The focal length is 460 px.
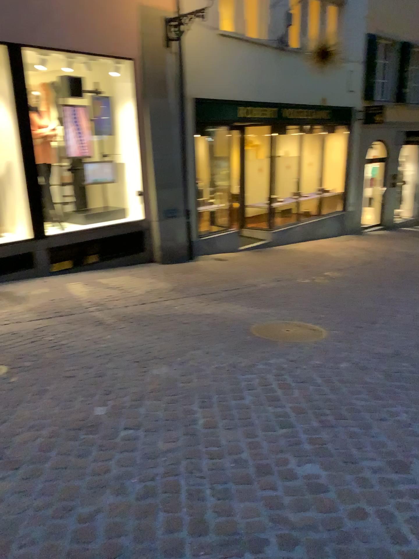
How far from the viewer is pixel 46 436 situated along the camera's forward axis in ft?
7.73

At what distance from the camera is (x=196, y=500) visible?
1895 millimetres

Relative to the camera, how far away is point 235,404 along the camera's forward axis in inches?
108

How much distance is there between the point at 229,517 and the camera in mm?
1803

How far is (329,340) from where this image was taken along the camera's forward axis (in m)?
3.98

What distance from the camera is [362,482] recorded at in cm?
204

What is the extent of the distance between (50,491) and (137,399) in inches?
35.4

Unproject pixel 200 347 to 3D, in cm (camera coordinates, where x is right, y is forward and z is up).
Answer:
(-6, 375, -60)

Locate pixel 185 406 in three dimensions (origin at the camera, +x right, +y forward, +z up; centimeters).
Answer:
(-14, 271, -78)

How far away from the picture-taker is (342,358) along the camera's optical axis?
354cm

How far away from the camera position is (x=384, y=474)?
210cm

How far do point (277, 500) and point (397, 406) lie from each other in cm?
118

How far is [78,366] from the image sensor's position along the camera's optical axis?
331cm

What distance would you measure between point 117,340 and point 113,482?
198 cm

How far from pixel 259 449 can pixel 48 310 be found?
3332mm

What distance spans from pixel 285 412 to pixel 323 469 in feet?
1.79

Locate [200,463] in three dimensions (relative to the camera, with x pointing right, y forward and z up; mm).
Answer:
(-36, 2154, -882)

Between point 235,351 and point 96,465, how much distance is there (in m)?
1.72
